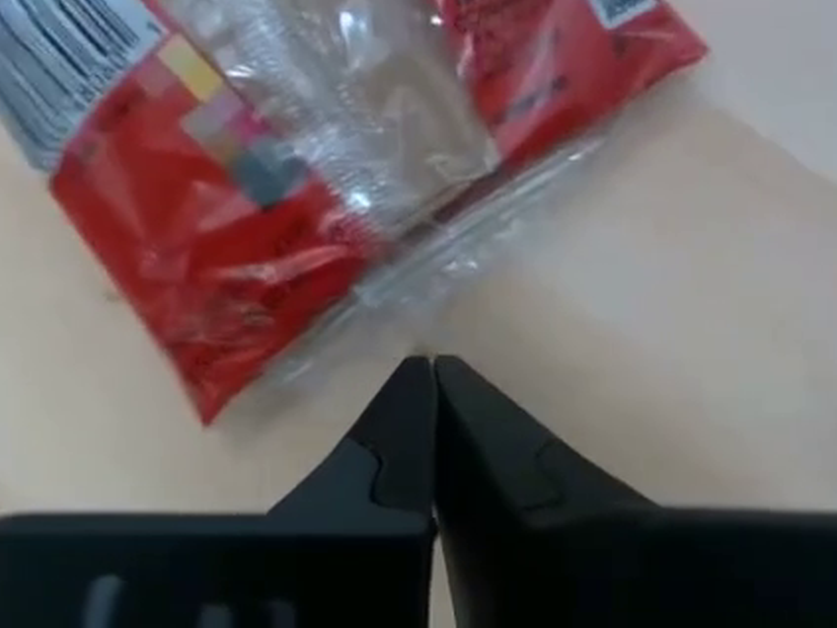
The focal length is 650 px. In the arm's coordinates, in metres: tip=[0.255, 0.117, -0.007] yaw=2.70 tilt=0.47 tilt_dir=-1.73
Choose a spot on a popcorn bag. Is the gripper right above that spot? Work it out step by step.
Popcorn bag: pixel (277, 83)
Going straight down, the gripper lands at: (434, 386)
Gap right in the image ≈ -0.023 m
Gap up in the image ≈ 0.049 m
Image right, in the arm's axes = (cos(yaw), sin(yaw)) = (cos(2.70), sin(2.70)) = (-0.904, 0.427)
Image up, in the arm's axes = (-sin(yaw), cos(yaw)) = (-0.427, -0.904)
Move = gap right × image right + gap up × image up = -0.023 × (-0.904, 0.427) + 0.049 × (-0.427, -0.904) = (0.000, -0.054) m
Target = tip + move = (0.255, 0.117) + (0.000, -0.054) = (0.255, 0.063) m
Length of the move = √(0.000² + (-0.054)²) = 0.054 m
Lined up (within 0.02 m)? 0.054 ≥ 0.02, so no
